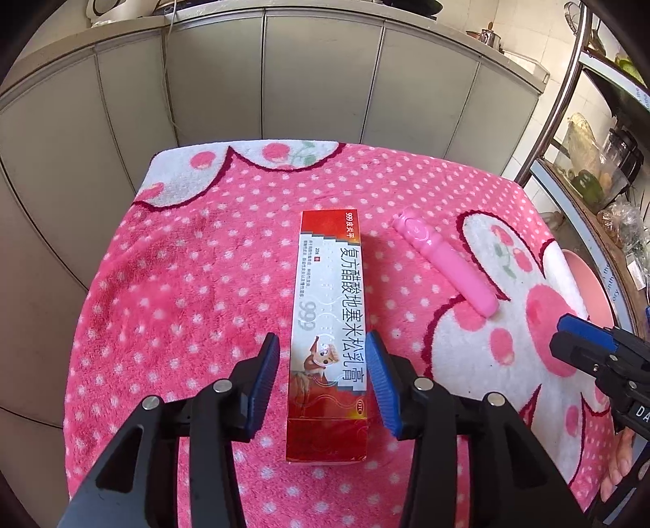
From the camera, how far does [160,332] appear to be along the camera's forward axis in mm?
134

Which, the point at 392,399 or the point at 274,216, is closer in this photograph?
the point at 392,399

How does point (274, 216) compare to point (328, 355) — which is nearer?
point (328, 355)

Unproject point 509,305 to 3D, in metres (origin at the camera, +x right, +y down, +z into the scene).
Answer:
(0.169, 0.026, 0.180)

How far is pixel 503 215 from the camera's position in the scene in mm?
253

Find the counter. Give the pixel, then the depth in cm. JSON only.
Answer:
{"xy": [183, 284], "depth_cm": 15.5}

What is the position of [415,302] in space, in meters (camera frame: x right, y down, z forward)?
(0.067, 0.019, 0.172)

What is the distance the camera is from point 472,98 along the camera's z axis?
2.240 ft

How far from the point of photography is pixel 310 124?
2.768 feet

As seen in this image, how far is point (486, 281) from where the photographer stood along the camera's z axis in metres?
0.191

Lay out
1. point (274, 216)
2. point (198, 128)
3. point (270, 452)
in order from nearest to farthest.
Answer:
point (270, 452), point (274, 216), point (198, 128)

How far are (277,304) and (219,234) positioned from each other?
0.077 metres

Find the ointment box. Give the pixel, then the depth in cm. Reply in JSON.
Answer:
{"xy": [330, 337], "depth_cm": 12.4}

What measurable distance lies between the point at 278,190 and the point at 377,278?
12.1 cm

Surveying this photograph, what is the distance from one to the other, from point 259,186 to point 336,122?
2.663 ft

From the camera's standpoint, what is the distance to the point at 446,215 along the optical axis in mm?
232

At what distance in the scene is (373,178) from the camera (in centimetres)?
24.5

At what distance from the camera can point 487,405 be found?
61 millimetres

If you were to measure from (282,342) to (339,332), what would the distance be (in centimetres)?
3.8
